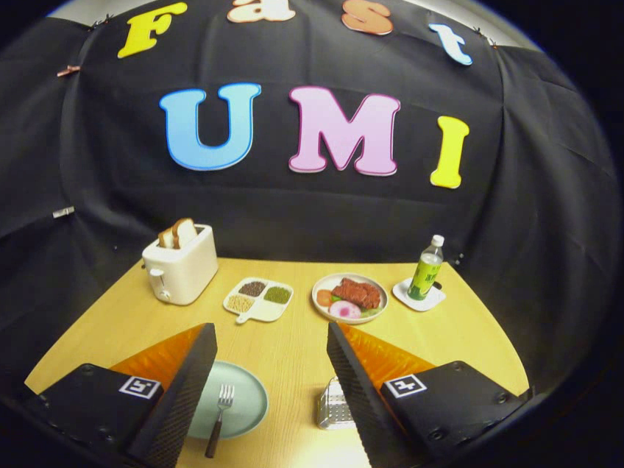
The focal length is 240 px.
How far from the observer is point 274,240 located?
31.27 inches

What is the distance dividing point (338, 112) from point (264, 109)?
0.705 ft

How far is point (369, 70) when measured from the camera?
56.9 cm

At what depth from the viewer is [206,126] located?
594 millimetres

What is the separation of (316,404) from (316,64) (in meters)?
0.938

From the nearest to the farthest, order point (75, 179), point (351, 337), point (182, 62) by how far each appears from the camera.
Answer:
1. point (351, 337)
2. point (182, 62)
3. point (75, 179)

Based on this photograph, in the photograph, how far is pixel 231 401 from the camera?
29.6cm

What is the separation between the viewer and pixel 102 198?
63.2cm

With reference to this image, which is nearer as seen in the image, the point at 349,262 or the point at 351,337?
the point at 351,337

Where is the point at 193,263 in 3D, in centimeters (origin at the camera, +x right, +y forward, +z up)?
(-29.6, 55.5, -8.6)

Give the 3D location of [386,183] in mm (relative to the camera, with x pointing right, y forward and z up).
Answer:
(248, 748, 185)

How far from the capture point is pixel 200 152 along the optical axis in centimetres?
62.9

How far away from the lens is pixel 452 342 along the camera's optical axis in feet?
1.477

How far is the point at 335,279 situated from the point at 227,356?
1.311 ft

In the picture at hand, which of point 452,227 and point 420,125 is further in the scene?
point 452,227

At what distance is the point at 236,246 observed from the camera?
2.587 feet

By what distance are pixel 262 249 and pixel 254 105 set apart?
533 millimetres

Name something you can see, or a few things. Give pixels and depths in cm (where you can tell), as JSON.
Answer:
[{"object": "cream toaster", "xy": [182, 271], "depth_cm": 50.8}, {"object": "pale green plate", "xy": [240, 403], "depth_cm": 29.5}, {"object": "white coaster", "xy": [424, 305], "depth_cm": 59.0}, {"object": "wooden table", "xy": [292, 348], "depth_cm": 45.0}, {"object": "wire cutlery holder", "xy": [335, 407]}]
